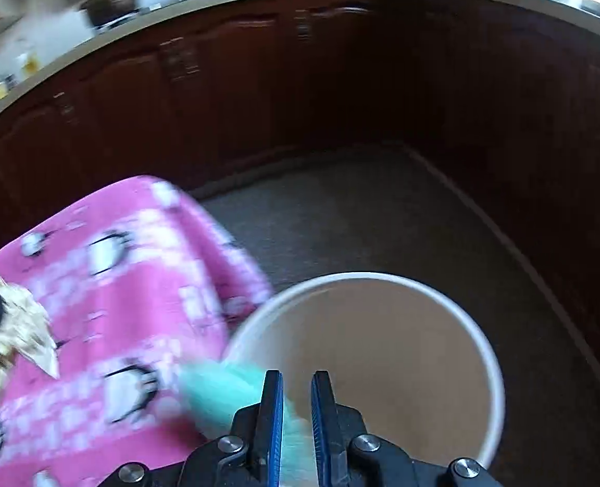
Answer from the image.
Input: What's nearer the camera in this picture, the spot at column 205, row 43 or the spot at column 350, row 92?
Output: spot at column 205, row 43
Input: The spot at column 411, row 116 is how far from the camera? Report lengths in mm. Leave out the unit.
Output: 1209
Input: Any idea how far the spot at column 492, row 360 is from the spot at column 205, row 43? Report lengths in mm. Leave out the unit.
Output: 1133
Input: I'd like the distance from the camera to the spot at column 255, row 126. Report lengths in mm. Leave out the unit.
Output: 1171
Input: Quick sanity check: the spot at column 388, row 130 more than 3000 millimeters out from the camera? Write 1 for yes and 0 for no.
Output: 0
